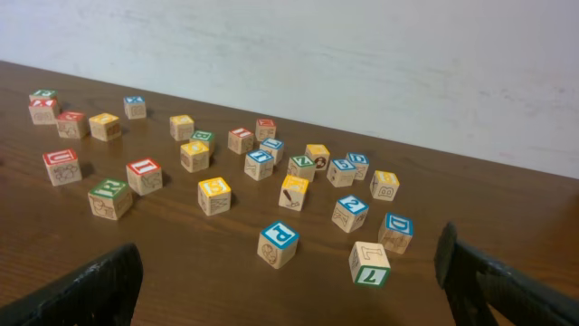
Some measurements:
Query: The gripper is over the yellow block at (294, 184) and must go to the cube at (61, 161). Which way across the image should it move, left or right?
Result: left
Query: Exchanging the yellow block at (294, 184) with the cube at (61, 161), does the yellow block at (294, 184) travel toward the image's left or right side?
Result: left
